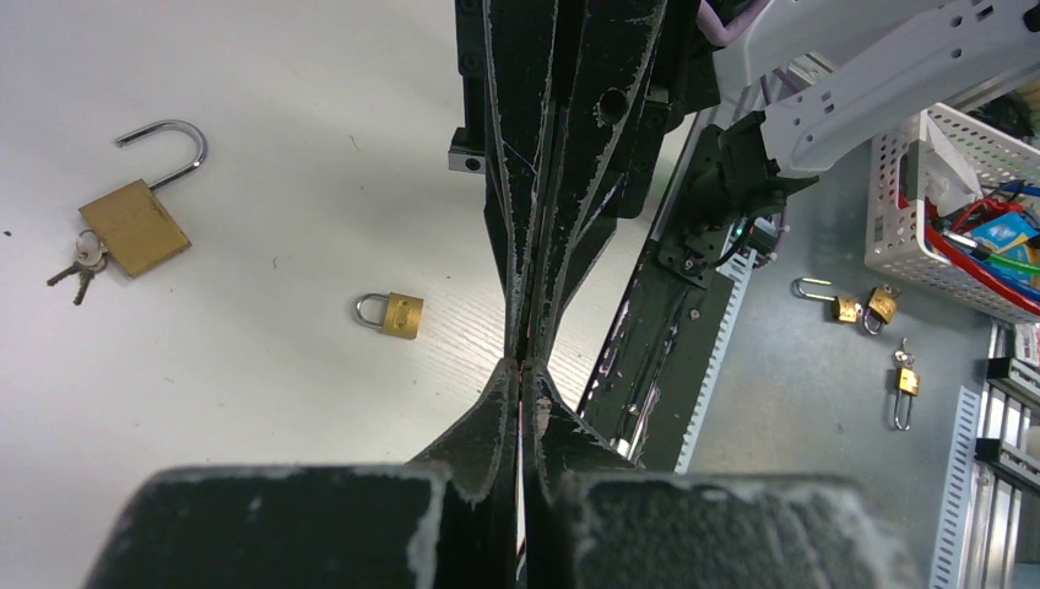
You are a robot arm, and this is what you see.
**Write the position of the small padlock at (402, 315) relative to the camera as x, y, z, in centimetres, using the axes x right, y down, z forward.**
(-11.1, 1.7, 47.2)

